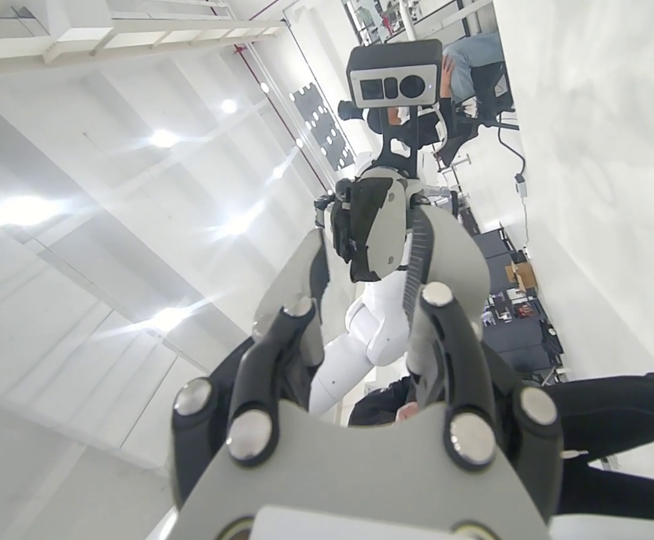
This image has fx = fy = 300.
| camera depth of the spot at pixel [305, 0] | 5.44 metres |
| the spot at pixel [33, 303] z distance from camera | 4.31 metres |
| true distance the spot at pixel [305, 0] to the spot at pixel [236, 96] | 2.46 metres |
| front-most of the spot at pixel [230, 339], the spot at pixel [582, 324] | the spot at pixel [582, 324] |
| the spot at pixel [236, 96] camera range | 6.04 metres |
